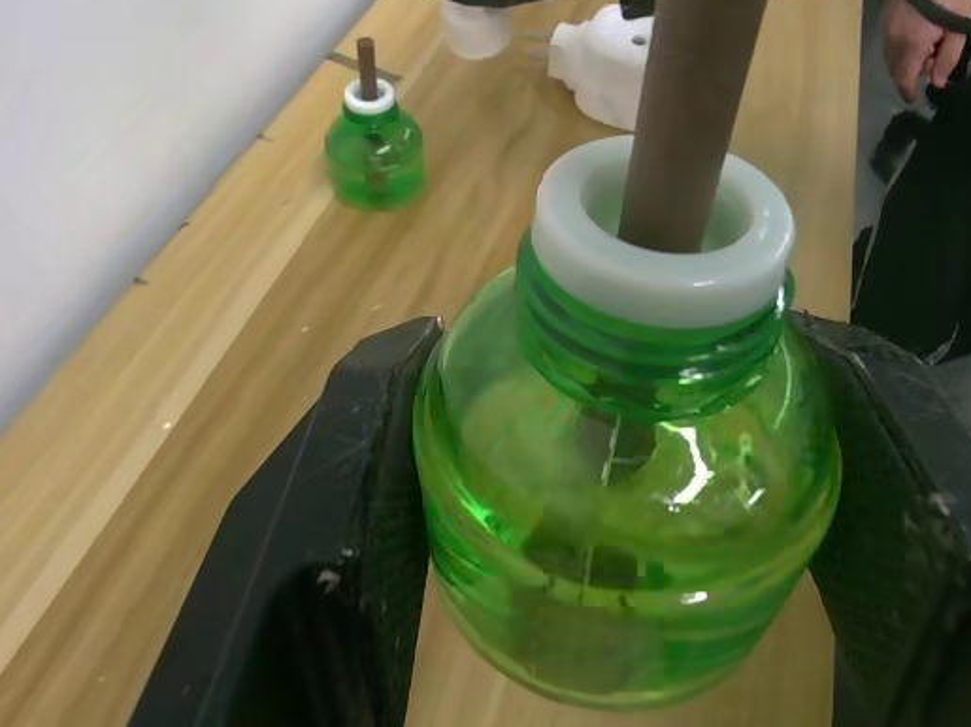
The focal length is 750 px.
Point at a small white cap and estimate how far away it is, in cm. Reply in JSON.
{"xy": [476, 27], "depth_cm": 29.8}
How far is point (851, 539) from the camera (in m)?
0.072
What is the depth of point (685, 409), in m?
0.066
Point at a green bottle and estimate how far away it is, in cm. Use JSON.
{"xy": [619, 537], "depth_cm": 6.5}
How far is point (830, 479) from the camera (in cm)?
7.2
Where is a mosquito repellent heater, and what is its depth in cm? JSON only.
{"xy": [598, 59], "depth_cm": 37.7}
